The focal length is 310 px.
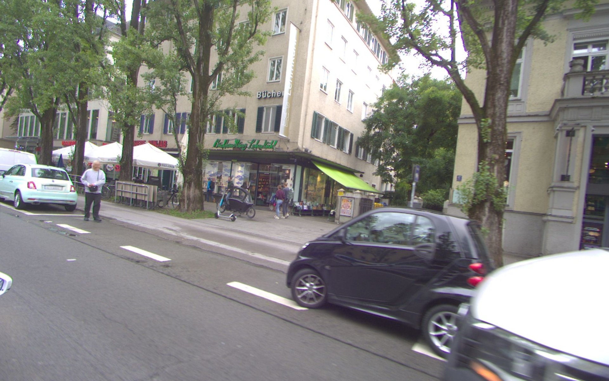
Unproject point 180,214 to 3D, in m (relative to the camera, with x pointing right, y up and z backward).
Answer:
(-5.35, -0.62, -13.35)

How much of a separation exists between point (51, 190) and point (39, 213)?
854mm

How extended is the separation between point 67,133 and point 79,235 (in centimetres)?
3698

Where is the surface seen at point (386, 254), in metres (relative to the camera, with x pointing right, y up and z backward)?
(0.98, -0.65, -3.81)

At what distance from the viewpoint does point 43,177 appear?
1056 centimetres

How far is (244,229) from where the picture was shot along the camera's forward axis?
36.7ft

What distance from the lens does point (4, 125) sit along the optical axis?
161 feet

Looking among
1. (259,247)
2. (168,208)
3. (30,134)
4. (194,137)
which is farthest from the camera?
(30,134)

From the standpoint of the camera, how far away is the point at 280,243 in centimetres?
932

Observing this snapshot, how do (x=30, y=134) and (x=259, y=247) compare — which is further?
(x=30, y=134)

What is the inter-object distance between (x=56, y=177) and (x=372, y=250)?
1203 cm

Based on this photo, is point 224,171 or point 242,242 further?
point 224,171

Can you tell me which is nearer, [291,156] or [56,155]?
[291,156]

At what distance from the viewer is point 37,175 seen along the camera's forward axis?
34.4ft

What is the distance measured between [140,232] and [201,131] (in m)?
6.22

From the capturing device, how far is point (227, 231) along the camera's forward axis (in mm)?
10413

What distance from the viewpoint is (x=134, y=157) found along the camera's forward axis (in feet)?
59.1

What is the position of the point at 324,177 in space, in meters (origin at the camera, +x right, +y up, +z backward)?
(1.28, 1.48, -22.14)

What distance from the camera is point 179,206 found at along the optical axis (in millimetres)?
14062

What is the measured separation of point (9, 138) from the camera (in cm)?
4959

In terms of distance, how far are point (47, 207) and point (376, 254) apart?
517 inches

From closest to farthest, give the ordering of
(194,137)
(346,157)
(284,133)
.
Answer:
(194,137) → (284,133) → (346,157)

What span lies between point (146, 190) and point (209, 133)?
397 inches
